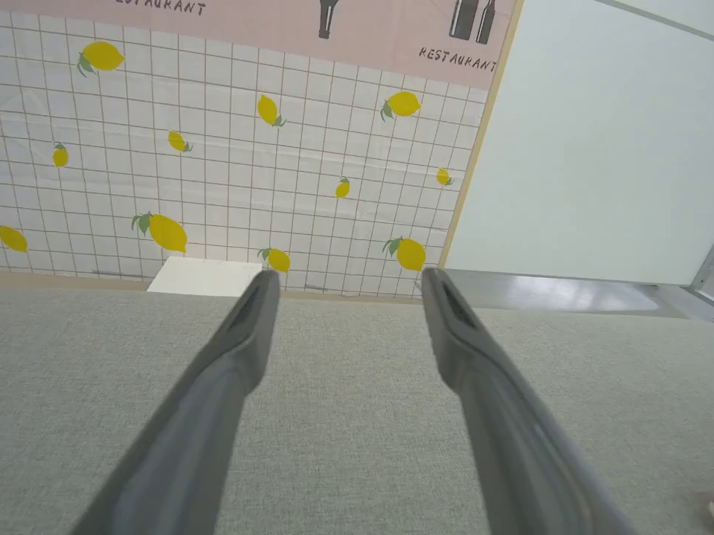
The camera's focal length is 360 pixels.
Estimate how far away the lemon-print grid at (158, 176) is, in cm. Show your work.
Physical size ≈ 54.0 cm
Opposite edges: (146, 278), (175, 36)
Size in pixels = √((175 − 146)² + (278 − 36)²) = 244 px
Distance from the camera = focal length × physical size / size in pixels = 360 × 54.0 / 244 = 79.7 cm
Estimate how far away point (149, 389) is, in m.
0.255
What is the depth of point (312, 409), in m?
0.259
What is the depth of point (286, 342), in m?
0.326
